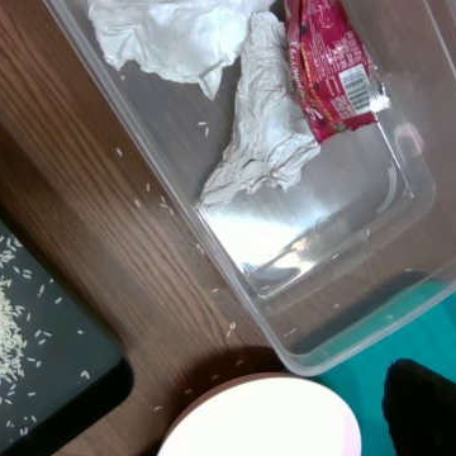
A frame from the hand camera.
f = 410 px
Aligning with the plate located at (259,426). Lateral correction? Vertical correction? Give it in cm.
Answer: 6.2 to the right, then 24.9 down
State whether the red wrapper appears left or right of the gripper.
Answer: right
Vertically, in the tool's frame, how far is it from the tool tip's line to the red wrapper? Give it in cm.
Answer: 4.6 up
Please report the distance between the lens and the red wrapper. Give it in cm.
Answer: 28.0
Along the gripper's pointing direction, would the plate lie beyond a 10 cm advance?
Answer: yes
